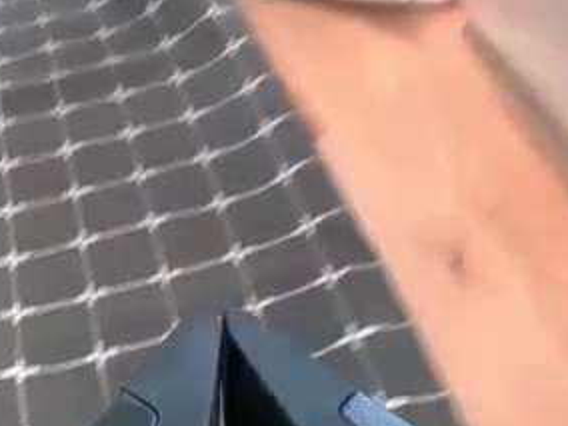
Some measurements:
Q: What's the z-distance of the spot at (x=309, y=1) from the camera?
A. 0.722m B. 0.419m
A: B
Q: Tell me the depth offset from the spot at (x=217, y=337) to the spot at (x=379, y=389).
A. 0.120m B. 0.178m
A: B
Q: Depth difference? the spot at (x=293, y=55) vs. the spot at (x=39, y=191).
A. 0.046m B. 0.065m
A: B
